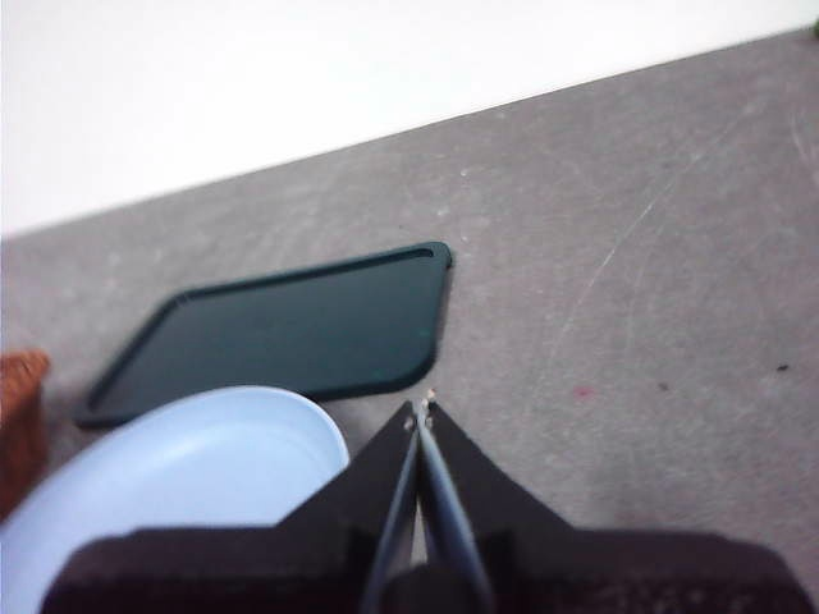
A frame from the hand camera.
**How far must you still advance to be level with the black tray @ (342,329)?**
26.1 cm

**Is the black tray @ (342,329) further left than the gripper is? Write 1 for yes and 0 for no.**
1

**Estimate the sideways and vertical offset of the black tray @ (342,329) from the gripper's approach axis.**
left: 5.4 cm, down: 8.7 cm

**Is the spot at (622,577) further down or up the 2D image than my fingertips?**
down

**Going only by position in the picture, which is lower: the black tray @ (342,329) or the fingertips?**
the fingertips

